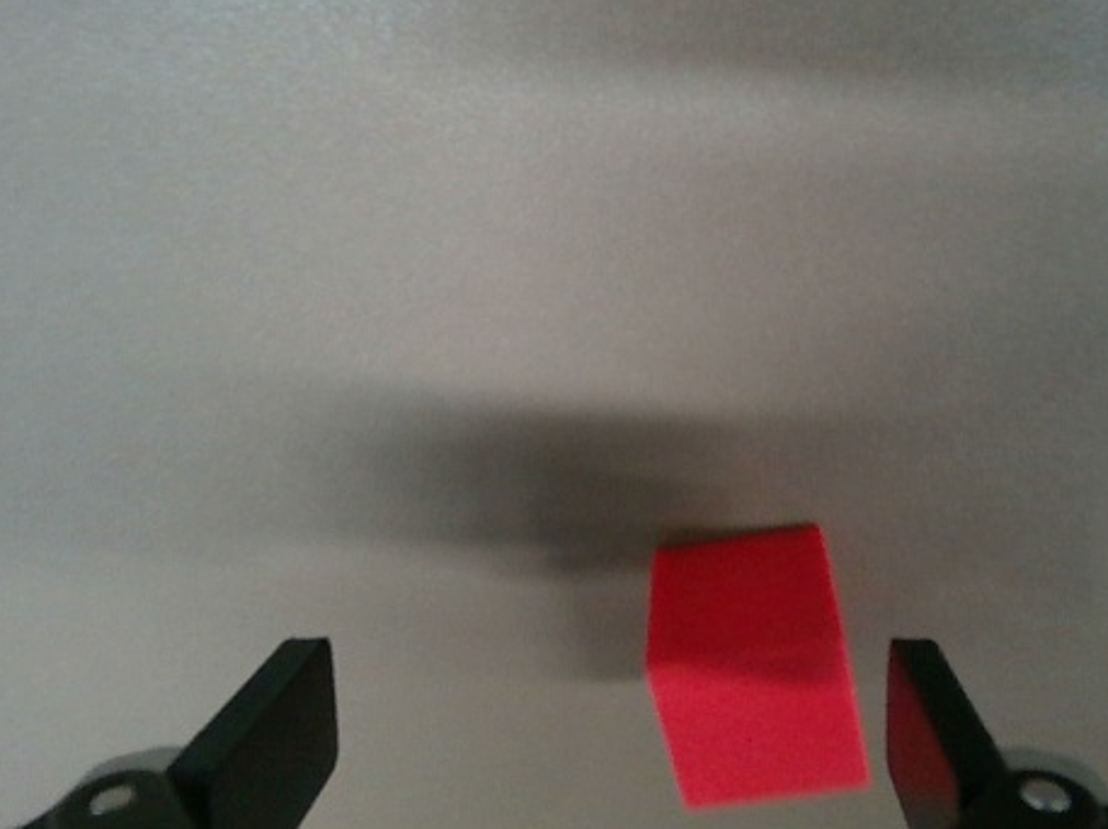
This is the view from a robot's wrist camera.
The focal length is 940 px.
length (the red cube at pixel (757, 665)) (meters): 0.048
width of the red cube at pixel (757, 665) (meters): 0.033
